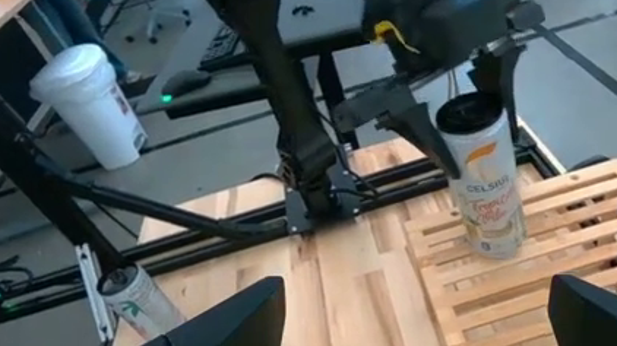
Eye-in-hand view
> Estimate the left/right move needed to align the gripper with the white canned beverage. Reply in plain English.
Probably 8.3 cm right.
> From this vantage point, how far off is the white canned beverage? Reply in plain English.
Somewhere near 39.7 cm.
